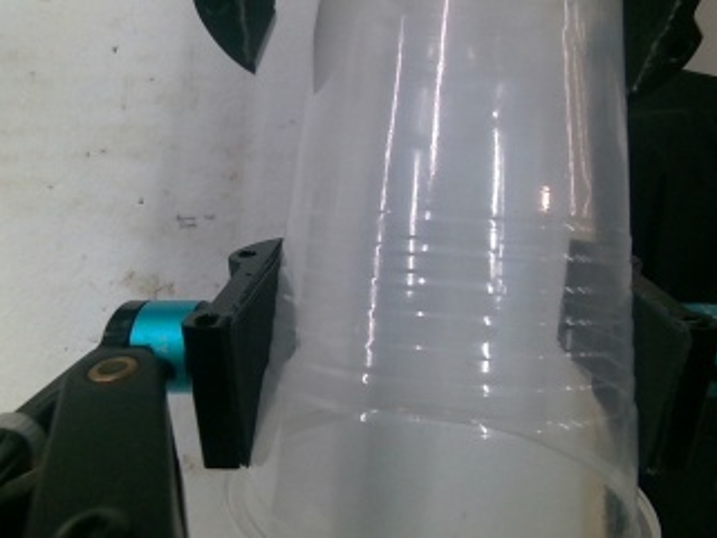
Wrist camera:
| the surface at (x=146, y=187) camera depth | 0.208 m. |
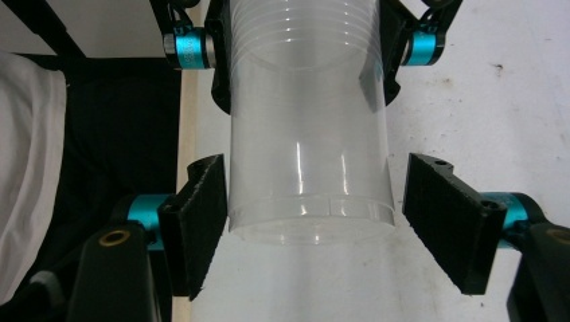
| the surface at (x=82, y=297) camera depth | 0.050 m. |
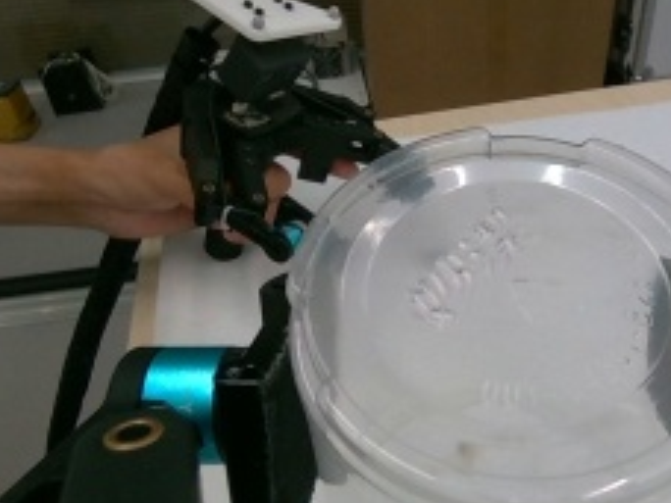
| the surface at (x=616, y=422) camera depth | 0.064 m. |
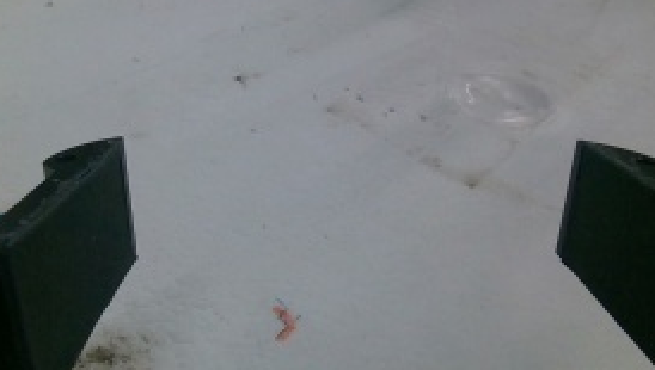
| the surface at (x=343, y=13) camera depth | 0.318 m. |
